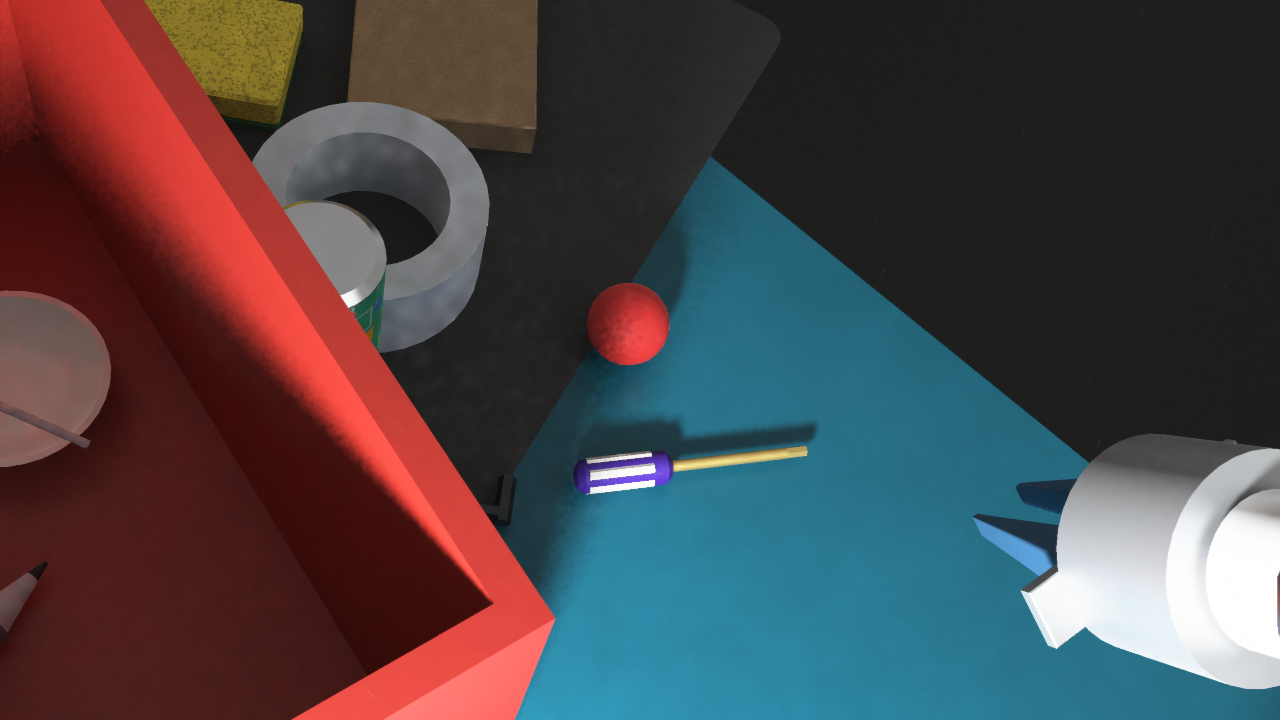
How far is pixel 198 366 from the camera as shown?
0.68 meters

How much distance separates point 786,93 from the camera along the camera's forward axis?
185.9 centimetres

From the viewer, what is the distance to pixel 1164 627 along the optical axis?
18.98 inches

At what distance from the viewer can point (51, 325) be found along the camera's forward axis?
0.70m

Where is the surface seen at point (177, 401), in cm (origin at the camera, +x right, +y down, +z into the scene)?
(-21.0, 1.9, 70.8)

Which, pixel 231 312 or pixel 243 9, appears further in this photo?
pixel 243 9

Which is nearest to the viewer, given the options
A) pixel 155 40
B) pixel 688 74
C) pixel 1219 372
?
pixel 155 40

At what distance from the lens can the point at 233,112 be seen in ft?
2.56

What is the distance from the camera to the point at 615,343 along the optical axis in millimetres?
737

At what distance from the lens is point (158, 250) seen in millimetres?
642

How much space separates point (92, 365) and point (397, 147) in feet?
0.57

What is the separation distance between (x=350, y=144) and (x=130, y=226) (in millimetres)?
123

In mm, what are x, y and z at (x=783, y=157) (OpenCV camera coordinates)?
(166, -235, 1809)

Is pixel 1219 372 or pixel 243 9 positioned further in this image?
pixel 1219 372

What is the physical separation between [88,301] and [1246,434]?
4.532ft

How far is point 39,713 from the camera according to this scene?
62.9cm

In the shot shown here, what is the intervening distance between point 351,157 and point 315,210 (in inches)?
5.89
